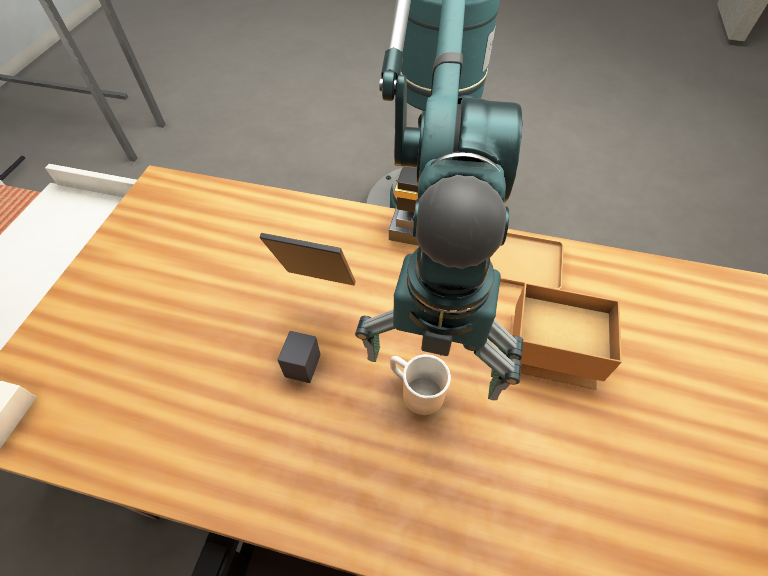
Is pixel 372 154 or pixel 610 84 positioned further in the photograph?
pixel 610 84

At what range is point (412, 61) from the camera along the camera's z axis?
144.3cm

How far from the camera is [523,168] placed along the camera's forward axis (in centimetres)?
229.1

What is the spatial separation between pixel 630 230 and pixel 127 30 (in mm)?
3290

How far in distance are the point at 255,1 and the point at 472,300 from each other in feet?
11.94

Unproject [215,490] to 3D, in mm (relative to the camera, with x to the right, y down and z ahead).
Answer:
(-265, 319, 738)

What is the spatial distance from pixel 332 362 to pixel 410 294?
411mm

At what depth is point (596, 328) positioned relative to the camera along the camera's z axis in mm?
811

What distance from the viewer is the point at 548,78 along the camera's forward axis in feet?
8.98

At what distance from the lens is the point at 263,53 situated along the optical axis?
9.559 feet

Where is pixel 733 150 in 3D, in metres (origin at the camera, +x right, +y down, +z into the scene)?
(1.758, -0.692, 2.359)

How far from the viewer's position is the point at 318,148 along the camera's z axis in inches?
93.98

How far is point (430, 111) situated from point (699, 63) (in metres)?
3.24

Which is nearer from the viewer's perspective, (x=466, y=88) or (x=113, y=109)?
(x=466, y=88)

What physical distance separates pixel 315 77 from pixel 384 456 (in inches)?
99.74

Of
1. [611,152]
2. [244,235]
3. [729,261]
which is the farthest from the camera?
[611,152]

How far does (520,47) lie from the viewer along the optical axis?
293.6 cm

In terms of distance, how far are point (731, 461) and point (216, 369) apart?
0.88m

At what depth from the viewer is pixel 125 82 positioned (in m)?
2.74

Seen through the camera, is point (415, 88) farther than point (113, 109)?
No

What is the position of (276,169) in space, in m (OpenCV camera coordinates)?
(-0.527, -0.581, 2.298)

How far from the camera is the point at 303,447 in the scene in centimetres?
77.5

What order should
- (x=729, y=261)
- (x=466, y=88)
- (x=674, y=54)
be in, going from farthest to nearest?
1. (x=674, y=54)
2. (x=729, y=261)
3. (x=466, y=88)
